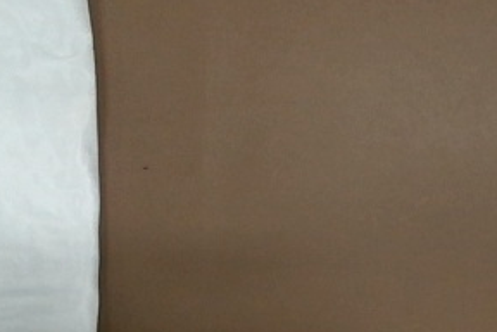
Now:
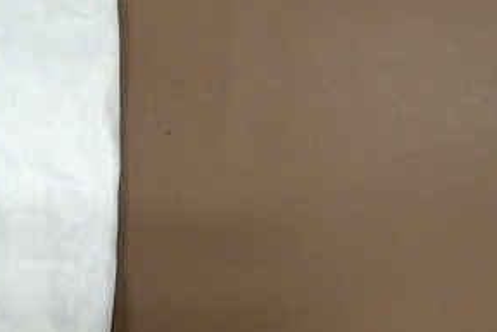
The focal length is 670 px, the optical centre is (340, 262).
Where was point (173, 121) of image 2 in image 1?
[150, 157]
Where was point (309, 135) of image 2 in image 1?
[283, 166]
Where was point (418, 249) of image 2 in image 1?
[394, 273]
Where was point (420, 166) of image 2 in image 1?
[392, 192]
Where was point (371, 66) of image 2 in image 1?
[341, 97]
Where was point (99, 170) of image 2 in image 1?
[79, 206]
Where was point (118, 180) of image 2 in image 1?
[98, 216]
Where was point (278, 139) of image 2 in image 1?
[253, 170]
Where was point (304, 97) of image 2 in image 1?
[276, 129]
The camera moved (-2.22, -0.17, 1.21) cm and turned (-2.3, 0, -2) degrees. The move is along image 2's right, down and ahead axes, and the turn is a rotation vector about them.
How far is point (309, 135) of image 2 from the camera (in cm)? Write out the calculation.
Match in image 1: (283, 166)
Lens distortion: small
With the camera's turn undone = (283, 166) rotated by (2.3, 0, 2) degrees = (286, 136)
Disparity in x = 286 - 309 = -23 px
Pixels from centre = 286 - 340 = -54 px
Depth = (focal length * move right - pixels from centre * move ahead) / disparity = (670 * (-2.22) - (-54) * 1.21) / (-23) = (-1487.4 - (-65.34)) / (-23) = -1422.06 / (-23) = 61.8 cm
